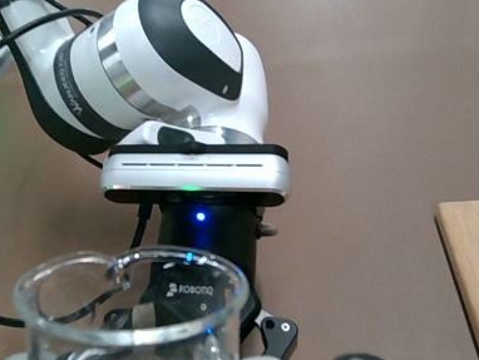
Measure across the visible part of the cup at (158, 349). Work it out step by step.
True size ≈ 4.9 cm
Edge pixels: (29, 349), (238, 349)
Apparent size = 238 - 29 = 209 px
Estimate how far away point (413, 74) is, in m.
0.61
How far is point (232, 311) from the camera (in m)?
0.12
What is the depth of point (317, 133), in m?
0.57
